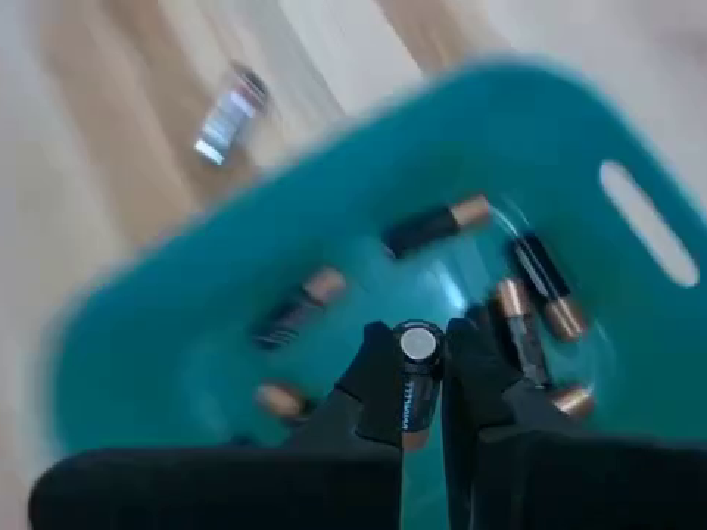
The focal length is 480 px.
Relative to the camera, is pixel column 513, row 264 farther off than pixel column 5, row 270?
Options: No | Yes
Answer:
No
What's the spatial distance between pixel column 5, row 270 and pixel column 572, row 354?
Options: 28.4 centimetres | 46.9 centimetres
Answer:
28.4 centimetres
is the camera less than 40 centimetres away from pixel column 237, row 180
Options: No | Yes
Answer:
Yes
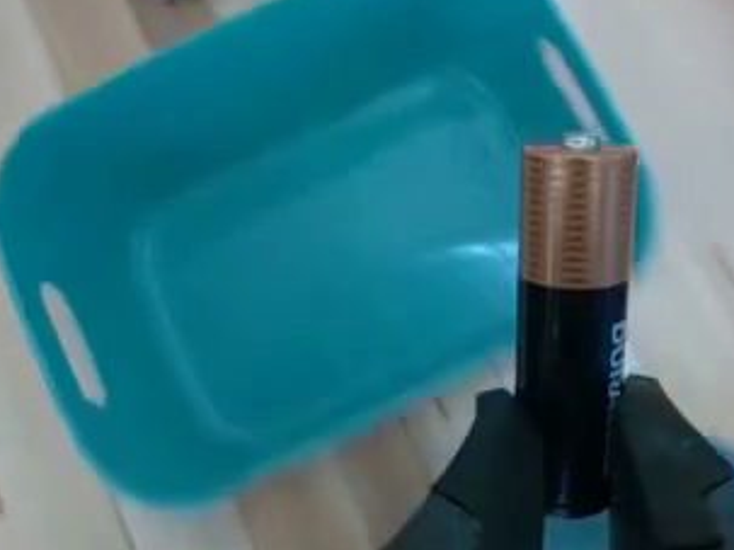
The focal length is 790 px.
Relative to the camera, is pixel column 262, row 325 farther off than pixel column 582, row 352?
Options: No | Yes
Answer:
Yes
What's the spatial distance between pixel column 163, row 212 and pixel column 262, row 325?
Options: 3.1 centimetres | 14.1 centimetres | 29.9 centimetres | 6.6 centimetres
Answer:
6.6 centimetres
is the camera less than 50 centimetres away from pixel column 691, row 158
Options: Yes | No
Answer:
Yes
